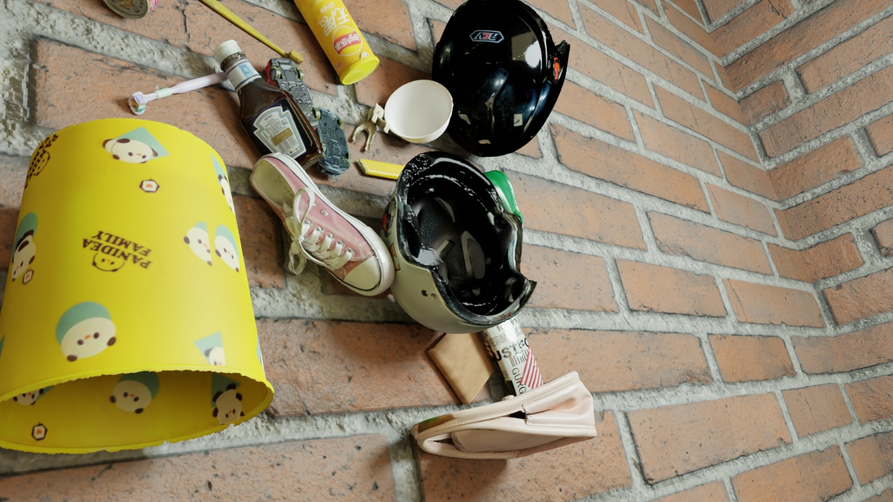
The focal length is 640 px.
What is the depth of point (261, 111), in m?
0.854
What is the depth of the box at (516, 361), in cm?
101.5
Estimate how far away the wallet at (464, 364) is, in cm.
99.1
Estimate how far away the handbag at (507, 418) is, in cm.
86.9
